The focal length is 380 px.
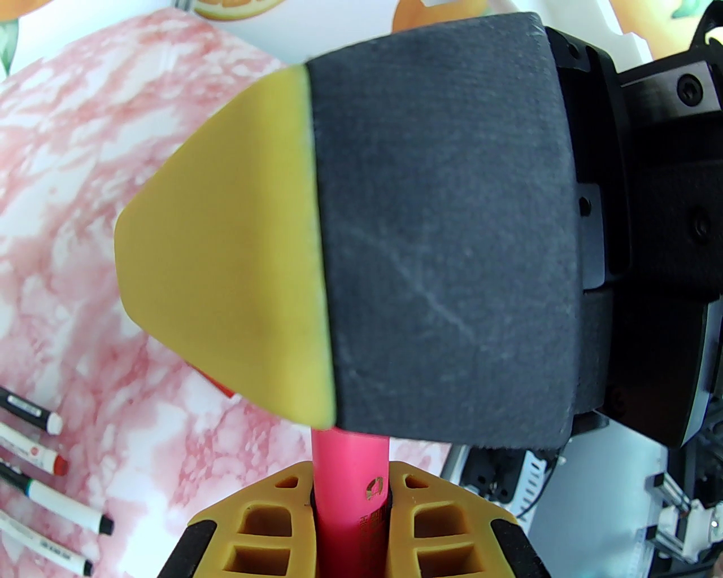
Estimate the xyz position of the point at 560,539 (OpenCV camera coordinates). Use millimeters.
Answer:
(245, 292, 315)

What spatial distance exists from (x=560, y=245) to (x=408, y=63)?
0.025 metres

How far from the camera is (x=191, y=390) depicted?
0.246 m

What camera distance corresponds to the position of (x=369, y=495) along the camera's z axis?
65 mm

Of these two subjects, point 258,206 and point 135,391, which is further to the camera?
point 135,391

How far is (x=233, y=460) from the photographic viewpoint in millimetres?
237

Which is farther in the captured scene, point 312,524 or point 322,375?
point 312,524

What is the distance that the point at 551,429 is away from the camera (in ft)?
0.135

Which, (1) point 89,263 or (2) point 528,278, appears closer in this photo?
(2) point 528,278

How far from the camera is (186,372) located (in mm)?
251

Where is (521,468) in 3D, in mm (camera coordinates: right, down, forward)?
(175, 183, 330)

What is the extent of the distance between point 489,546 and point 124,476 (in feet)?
0.781

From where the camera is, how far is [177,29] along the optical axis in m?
0.432

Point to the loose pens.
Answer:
(56, 499)

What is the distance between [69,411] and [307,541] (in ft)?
0.765

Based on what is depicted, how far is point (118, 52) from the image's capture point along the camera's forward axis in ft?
1.178

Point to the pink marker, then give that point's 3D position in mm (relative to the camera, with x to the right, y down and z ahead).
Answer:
(351, 479), at (0, 34, 63)

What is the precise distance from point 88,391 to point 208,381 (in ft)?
0.304

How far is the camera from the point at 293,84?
3.1 centimetres
